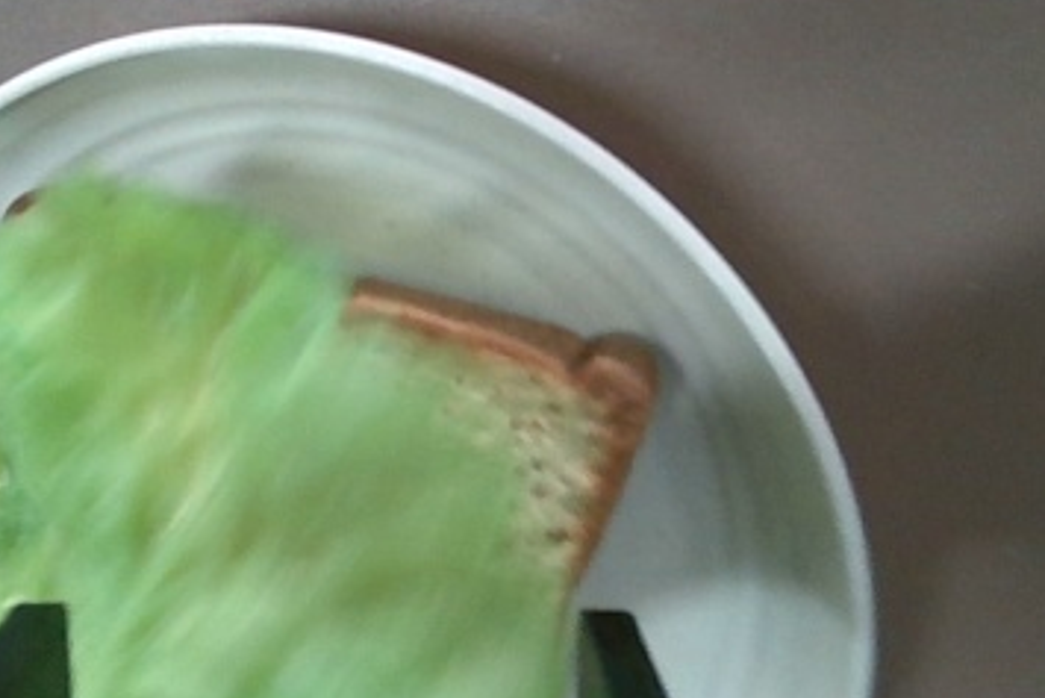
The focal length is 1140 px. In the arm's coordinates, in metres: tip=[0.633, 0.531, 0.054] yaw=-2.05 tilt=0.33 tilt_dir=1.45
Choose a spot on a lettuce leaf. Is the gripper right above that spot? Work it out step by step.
Lettuce leaf: pixel (242, 519)
Going straight down, the gripper lands at: (381, 582)
Offset right in the image ≈ -0.021 m
Offset up in the image ≈ 0.010 m
Image right, in the arm's axes = (cos(yaw), sin(yaw)) = (cos(-2.05), sin(-2.05)) = (-0.461, -0.887)
Image up, in the arm's axes = (-sin(yaw), cos(yaw)) = (0.887, -0.461)
Move = offset right × image right + offset up × image up = -0.021 × (-0.461, -0.887) + 0.010 × (0.887, -0.461) = (0.019, 0.014) m
Goal = tip + move = (0.633, 0.531) + (0.019, 0.014) = (0.652, 0.545) m
Length of the move = √(0.019² + 0.014²) = 0.024 m
Lined up (within 0.02 m)? 0.024 ≥ 0.02, so no
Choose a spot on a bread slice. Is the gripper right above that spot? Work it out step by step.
Bread slice: pixel (534, 416)
Going straight down, the gripper lands at: (381, 582)
Offset right in the image ≈ 0.022 m
Offset up in the image ≈ 0.026 m
Image right, in the arm's axes = (cos(yaw), sin(yaw)) = (cos(-2.05), sin(-2.05)) = (-0.461, -0.887)
Image up, in the arm's axes = (-sin(yaw), cos(yaw)) = (0.887, -0.461)
Move = offset right × image right + offset up × image up = 0.022 × (-0.461, -0.887) + 0.026 × (0.887, -0.461) = (0.013, -0.032) m
Goal = tip + move = (0.633, 0.531) + (0.013, -0.032) = (0.646, 0.499) m
Length of the move = √(0.013² + (-0.032)²) = 0.035 m
Lined up (within 0.02 m)? 0.035 ≥ 0.02, so no
